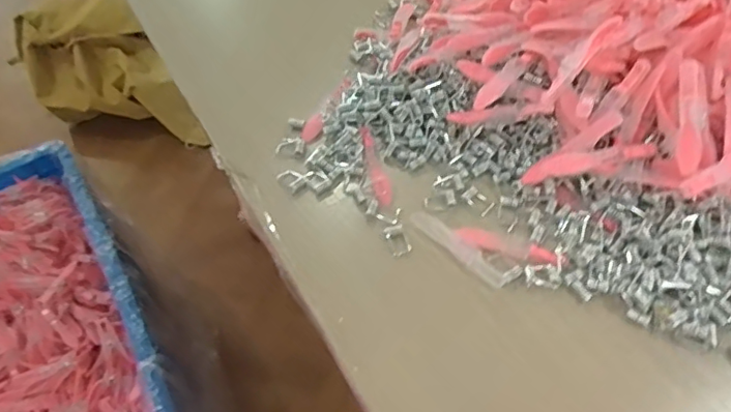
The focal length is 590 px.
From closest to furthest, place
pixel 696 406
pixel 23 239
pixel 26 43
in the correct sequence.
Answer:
pixel 696 406 < pixel 23 239 < pixel 26 43

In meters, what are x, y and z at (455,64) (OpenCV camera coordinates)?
(0.074, -0.116, 0.486)

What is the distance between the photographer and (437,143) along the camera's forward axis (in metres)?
0.473

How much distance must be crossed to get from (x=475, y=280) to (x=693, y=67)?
0.205 m

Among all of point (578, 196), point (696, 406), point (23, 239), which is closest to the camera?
point (696, 406)

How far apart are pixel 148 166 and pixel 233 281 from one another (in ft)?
1.218

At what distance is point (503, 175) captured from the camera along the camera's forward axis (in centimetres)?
45.1

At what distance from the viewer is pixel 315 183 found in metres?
0.467

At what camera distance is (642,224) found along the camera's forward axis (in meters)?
0.400

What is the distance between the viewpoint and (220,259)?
1333mm

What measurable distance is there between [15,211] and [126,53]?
2.222 ft

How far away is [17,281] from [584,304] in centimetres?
84.2

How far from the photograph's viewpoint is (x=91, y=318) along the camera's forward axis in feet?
2.841

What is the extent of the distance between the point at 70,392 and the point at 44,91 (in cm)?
104.3

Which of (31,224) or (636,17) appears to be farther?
(31,224)

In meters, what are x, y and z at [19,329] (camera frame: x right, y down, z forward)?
(-0.515, 0.184, 0.875)

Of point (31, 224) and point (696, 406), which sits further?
point (31, 224)

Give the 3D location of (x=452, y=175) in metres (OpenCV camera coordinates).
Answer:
(0.068, -0.024, 0.457)

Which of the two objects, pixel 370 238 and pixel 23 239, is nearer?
pixel 370 238

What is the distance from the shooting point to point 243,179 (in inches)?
18.95

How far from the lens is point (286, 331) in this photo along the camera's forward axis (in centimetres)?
117.6

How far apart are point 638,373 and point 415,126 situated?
242mm

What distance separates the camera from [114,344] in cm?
82.4
